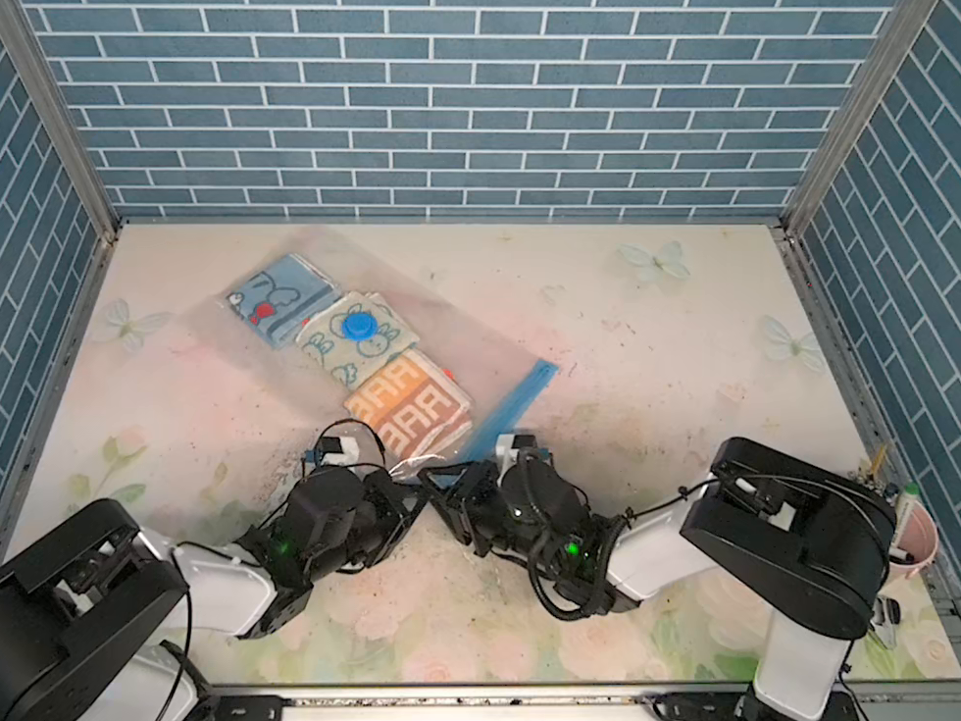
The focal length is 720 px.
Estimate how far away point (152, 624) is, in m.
0.469
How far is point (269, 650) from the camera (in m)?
0.810
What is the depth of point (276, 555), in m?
0.710
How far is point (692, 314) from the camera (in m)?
1.126
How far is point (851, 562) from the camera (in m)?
0.484
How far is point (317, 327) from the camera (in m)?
1.063
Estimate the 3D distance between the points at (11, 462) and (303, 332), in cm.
43.5
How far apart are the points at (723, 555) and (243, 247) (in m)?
0.916
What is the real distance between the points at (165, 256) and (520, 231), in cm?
59.4
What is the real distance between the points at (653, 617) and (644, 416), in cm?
26.6
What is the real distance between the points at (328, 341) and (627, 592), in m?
0.539
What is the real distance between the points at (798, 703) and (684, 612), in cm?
22.1
